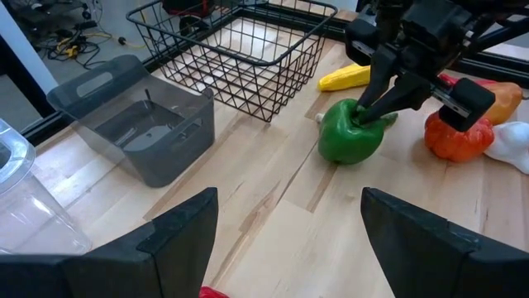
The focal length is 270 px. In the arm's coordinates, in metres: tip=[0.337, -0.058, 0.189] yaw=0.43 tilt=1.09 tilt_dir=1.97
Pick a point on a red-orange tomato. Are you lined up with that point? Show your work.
Red-orange tomato: at (456, 146)
Spot straight below the gripper: below the picture
Error right in the picture ≈ 0.250 m
Error up in the picture ≈ 0.185 m
Picture right, in the arm's axes = (cos(yaw), sin(yaw)) = (cos(0.43), sin(0.43)) = (0.909, 0.417)
Picture up, in the arm's axes = (-sin(yaw), cos(yaw)) = (-0.417, 0.909)
Move = error right * picture right + error up * picture up = 0.250 * (0.909, 0.417) + 0.185 * (-0.417, 0.909) = (0.150, 0.272) m
Target = tip + move = (0.337, -0.058) + (0.150, 0.272) = (0.487, 0.214) m
Length of the move = sqrt(0.150^2 + 0.272^2) = 0.311 m
Lined up (within 0.02 m)? 0.311 >= 0.02, so no
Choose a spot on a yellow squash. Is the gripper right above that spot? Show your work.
Yellow squash: at (350, 77)
Spot straight below the gripper: below the picture
Error right in the picture ≈ 0.145 m
Error up in the picture ≈ 0.359 m
Picture right, in the arm's axes = (cos(yaw), sin(yaw)) = (cos(0.43), sin(0.43)) = (0.909, 0.417)
Picture up, in the arm's axes = (-sin(yaw), cos(yaw)) = (-0.417, 0.909)
Move = error right * picture right + error up * picture up = 0.145 * (0.909, 0.417) + 0.359 * (-0.417, 0.909) = (-0.018, 0.387) m
Target = tip + move = (0.337, -0.058) + (-0.018, 0.387) = (0.319, 0.329) m
Length of the move = sqrt((-0.018)^2 + 0.387^2) = 0.387 m
Lined up (within 0.02 m)? 0.387 >= 0.02, so no
